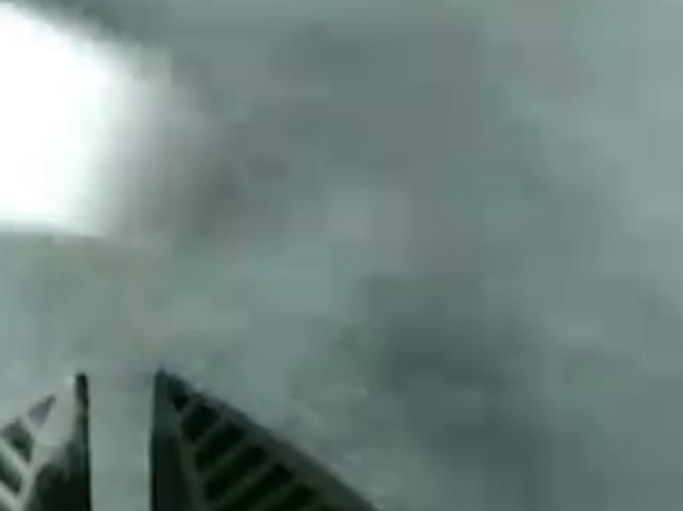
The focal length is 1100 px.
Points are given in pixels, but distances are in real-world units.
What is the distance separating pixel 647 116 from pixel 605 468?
0.043 metres

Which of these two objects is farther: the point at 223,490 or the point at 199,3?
the point at 199,3

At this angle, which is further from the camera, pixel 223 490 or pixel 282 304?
pixel 282 304

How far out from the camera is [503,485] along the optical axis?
138 mm

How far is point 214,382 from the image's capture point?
14.5 centimetres

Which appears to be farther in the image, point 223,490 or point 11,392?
point 11,392

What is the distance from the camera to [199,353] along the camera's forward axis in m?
0.146

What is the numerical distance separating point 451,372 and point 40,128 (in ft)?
0.218

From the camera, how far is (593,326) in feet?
0.453

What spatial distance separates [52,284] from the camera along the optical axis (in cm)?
15.0

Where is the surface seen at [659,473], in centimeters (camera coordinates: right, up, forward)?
(3.7, -2.5, 13.5)

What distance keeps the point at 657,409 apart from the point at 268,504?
2.07 inches

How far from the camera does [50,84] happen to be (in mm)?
154

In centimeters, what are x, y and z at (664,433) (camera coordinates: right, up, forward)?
(3.7, -2.1, 13.6)

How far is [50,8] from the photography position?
155 mm

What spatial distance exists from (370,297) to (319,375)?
0.039 feet

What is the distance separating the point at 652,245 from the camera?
138mm

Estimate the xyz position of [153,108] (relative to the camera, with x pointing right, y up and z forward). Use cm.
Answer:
(-2.6, 2.0, 15.1)

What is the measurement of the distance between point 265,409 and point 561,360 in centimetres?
3.7

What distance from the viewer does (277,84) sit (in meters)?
0.148
